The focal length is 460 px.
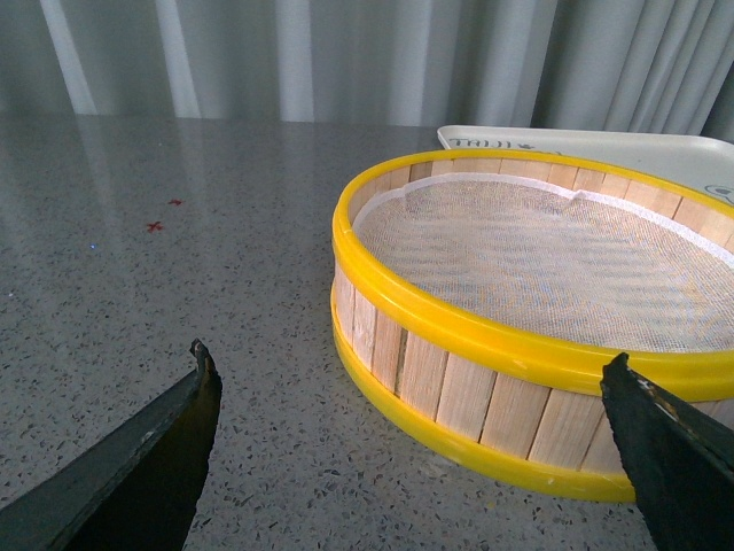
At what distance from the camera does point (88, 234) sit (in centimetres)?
33.6

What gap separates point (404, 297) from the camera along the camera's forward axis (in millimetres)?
169

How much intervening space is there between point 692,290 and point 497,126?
1.410 feet

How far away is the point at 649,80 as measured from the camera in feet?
2.067

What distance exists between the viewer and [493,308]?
0.228 meters

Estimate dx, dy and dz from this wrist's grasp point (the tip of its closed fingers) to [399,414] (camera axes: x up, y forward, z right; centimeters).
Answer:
(-3.4, 9.0, 0.5)

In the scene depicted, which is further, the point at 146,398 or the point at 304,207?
the point at 304,207

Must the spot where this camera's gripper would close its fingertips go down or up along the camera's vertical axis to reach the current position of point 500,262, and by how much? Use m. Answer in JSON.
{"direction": "up", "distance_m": 0.033}

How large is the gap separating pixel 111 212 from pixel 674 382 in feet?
1.275

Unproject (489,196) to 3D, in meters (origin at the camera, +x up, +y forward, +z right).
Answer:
(0.062, 0.330, 0.088)

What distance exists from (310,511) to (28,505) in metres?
0.119

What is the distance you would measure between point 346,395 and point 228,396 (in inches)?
2.12

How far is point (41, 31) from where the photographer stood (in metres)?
0.597

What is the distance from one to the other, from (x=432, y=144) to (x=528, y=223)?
307mm

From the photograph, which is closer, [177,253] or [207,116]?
[177,253]

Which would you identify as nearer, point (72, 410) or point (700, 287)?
point (72, 410)

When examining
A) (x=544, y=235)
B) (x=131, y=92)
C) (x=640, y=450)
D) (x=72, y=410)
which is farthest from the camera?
(x=131, y=92)

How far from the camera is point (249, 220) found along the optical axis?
366 mm

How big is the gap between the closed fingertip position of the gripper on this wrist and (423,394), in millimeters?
81

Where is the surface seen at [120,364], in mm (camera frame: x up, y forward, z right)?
(-40, 223, -120)

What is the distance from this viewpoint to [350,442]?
0.622 feet

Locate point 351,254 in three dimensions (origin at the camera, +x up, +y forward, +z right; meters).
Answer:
(0.012, 0.194, -0.006)

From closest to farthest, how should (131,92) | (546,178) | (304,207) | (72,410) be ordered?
(72,410) < (546,178) < (304,207) < (131,92)

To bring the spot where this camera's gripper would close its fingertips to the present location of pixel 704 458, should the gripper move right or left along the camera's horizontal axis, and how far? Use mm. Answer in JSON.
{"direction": "right", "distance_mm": 45}

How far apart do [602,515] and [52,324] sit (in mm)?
278

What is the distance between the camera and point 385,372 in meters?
0.192

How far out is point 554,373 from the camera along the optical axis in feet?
0.475
